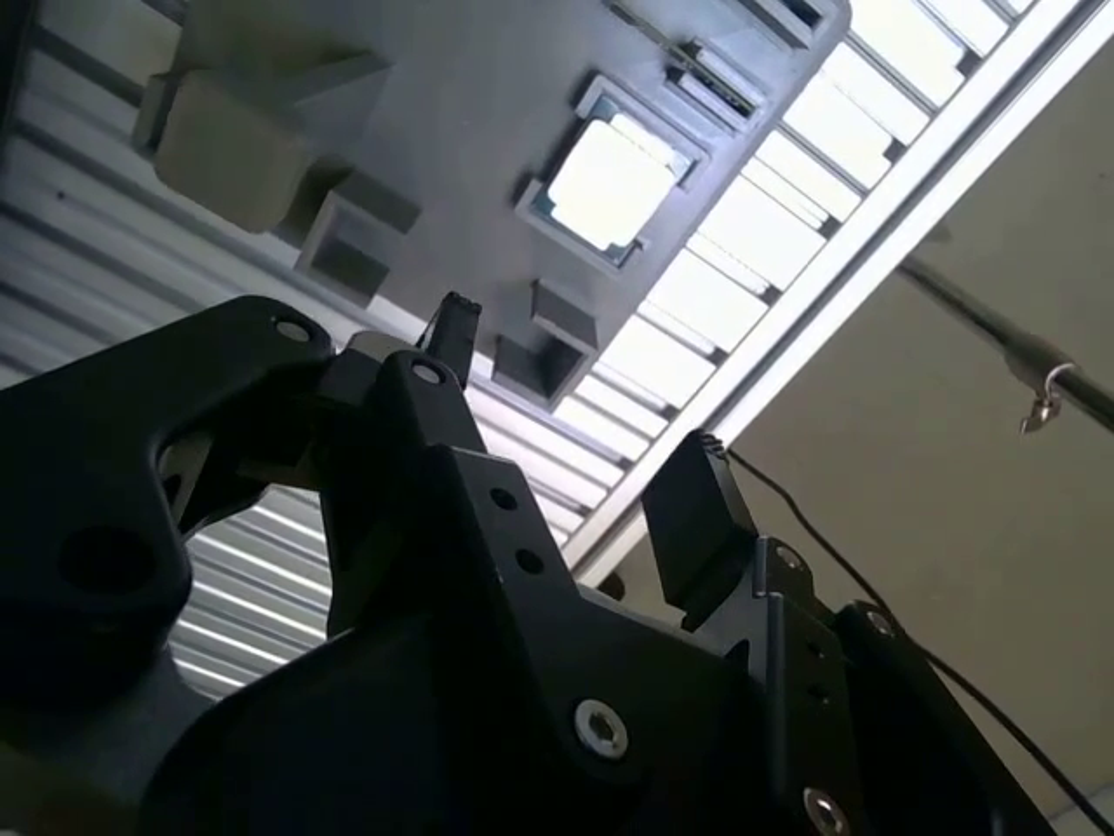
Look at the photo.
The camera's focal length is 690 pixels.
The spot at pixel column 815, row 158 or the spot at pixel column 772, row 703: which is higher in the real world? Of the spot at pixel column 815, row 158 and the spot at pixel column 772, row 703, the spot at pixel column 772, row 703 is higher.
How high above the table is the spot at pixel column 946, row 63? Measured up from the table, the spot at pixel column 946, row 63 is at 0.0 centimetres.
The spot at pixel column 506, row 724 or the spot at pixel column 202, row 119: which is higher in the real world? Of the spot at pixel column 506, row 724 and the spot at pixel column 202, row 119, the spot at pixel column 506, row 724 is higher.
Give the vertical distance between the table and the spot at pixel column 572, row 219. Relative to the table, the height of the spot at pixel column 572, row 219 is 2.0 centimetres.
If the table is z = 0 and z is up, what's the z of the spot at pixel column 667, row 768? Relative to the table, the height of the spot at pixel column 667, row 768 is 27.2 centimetres.
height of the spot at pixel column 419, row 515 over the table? The spot at pixel column 419, row 515 is 24.4 centimetres above the table.
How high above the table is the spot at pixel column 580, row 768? Relative to the table, the height of the spot at pixel column 580, row 768 is 27.8 centimetres.
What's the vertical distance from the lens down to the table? The camera is 31.1 centimetres above the table.
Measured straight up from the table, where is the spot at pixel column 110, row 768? The spot at pixel column 110, row 768 is 28.0 centimetres above the table.
